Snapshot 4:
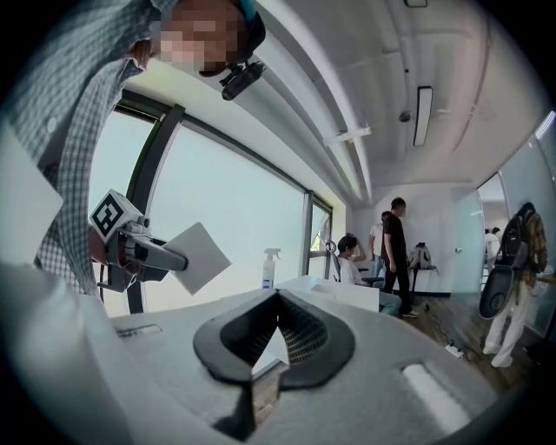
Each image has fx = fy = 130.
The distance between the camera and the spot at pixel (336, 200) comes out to 2.08 metres.
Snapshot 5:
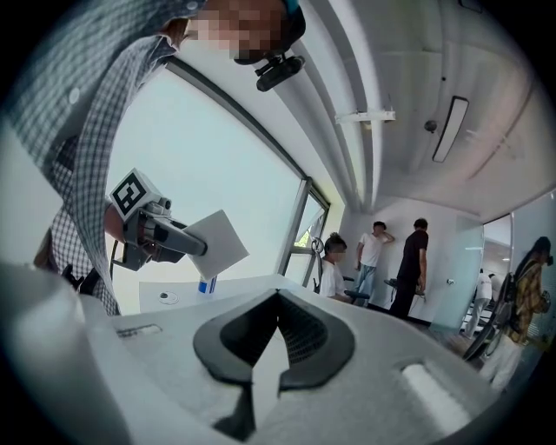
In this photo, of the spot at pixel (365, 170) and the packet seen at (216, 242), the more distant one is the spot at pixel (365, 170).
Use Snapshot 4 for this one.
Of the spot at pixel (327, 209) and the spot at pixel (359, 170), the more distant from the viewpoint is the spot at pixel (359, 170).
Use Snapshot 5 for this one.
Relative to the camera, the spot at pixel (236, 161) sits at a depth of 0.89 metres.
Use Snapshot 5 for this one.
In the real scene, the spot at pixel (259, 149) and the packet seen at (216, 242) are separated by 1.05 metres, point to point.
